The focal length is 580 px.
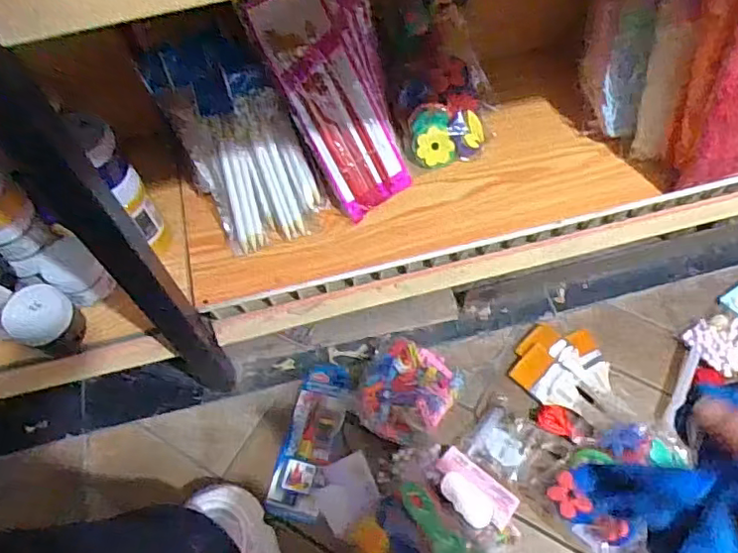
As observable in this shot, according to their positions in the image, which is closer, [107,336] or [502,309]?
[107,336]

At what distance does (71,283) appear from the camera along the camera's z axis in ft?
1.93

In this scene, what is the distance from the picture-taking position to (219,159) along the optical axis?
0.62m

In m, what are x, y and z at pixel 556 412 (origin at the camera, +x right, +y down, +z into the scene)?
(0.213, 0.154, 0.657)

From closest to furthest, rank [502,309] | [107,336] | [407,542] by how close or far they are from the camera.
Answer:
[407,542], [107,336], [502,309]

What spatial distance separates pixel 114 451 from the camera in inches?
28.39

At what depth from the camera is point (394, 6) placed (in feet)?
2.05

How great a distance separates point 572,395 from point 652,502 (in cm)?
45.0

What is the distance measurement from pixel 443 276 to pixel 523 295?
5.35 inches

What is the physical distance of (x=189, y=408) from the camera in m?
0.68

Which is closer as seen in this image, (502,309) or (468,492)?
(468,492)

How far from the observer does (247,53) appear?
59.3cm

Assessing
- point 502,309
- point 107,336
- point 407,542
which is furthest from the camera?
point 502,309

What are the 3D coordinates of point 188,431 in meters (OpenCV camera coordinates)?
(-0.208, 0.179, 0.671)

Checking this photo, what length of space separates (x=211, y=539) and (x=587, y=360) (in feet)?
1.50

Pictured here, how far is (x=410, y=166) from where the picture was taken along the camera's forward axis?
0.67m

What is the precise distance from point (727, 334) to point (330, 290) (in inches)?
18.15

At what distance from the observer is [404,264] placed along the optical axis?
2.083ft

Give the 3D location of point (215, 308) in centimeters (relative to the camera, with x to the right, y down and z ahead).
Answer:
(-15.7, 3.3, 59.6)

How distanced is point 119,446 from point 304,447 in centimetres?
25.0

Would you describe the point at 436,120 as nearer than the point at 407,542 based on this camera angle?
No

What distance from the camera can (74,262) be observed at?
1.886ft

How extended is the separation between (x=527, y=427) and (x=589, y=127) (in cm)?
36.4
